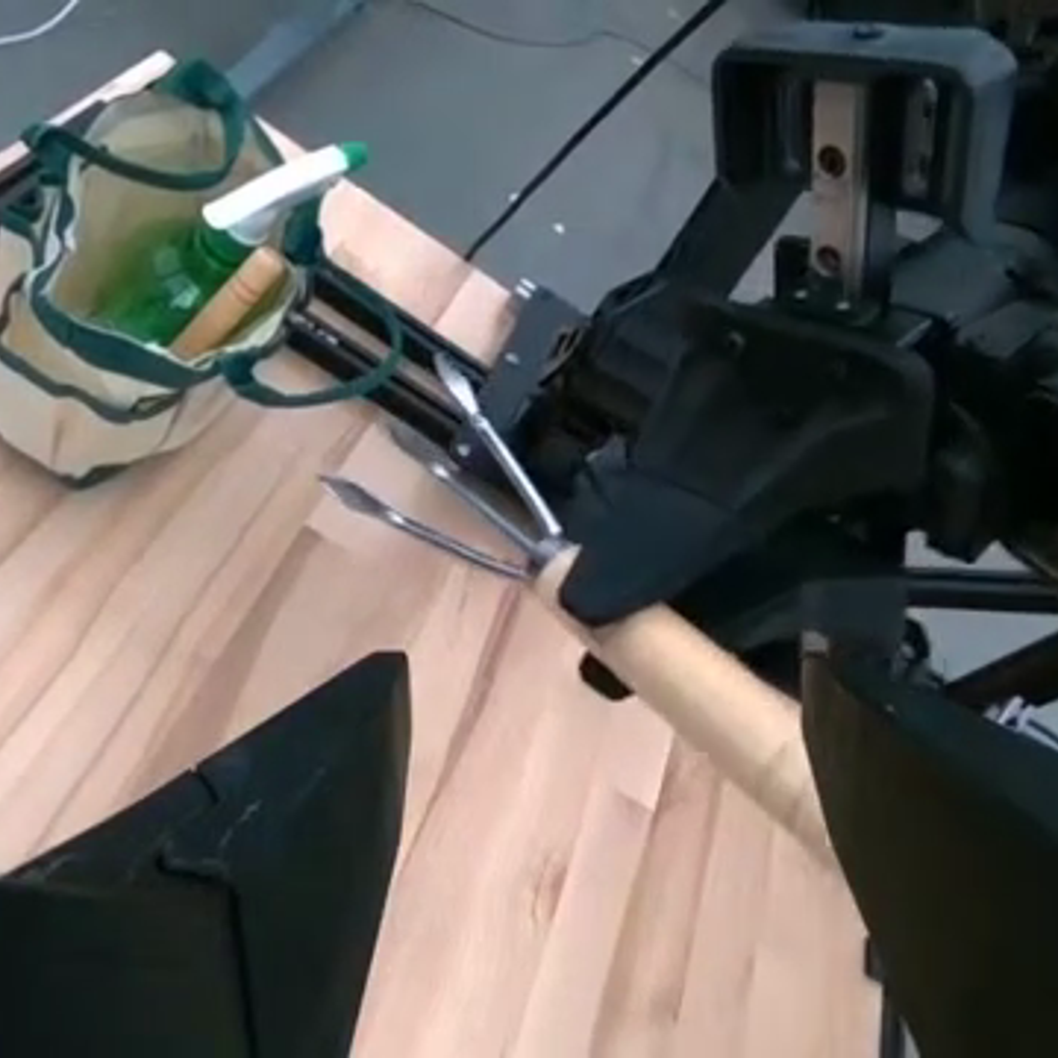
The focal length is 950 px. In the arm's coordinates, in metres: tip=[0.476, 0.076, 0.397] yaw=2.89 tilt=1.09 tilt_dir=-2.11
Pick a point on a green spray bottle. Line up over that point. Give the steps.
Green spray bottle: pixel (254, 216)
Spot straight below the gripper: below the image
Error right in the image: about -0.047 m
Error up in the image: about 0.368 m
Image right, in the arm's axes = (cos(yaw), sin(yaw)) = (cos(2.89), sin(2.89)) = (-0.969, 0.249)
Image up, in the arm's axes = (-sin(yaw), cos(yaw)) = (-0.249, -0.969)
Move = error right * image right + error up * image up = -0.047 * (-0.969, 0.249) + 0.368 * (-0.249, -0.969) = (-0.046, -0.368) m
Target = tip + move = (0.476, 0.076) + (-0.046, -0.368) = (0.430, -0.292) m
Distance to move = sqrt((-0.046)^2 + (-0.368)^2) = 0.371 m
Lined up already (within 0.02 m)? 0.371 >= 0.02, so no
